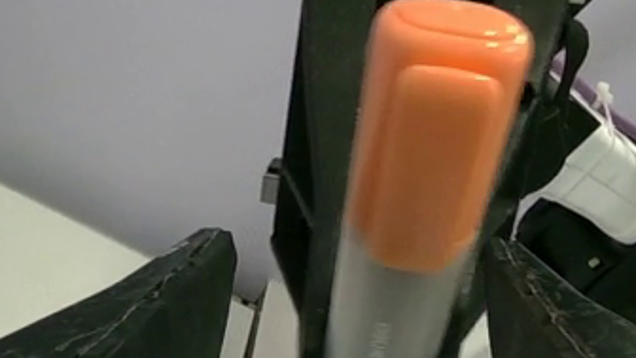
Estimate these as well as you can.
In this image, how far are the gripper's fingertips from the orange highlighter at (x=449, y=61)?
approx 5.6 centimetres
